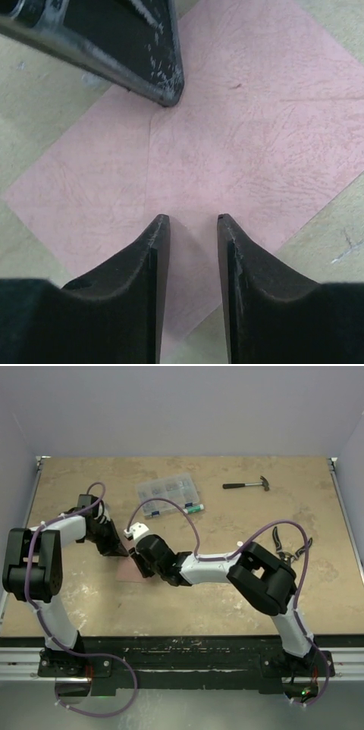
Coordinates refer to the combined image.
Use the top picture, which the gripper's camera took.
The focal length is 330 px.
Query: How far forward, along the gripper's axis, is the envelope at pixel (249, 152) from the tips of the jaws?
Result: Looks like 1.3 inches.
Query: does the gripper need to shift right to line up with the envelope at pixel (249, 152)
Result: Yes.
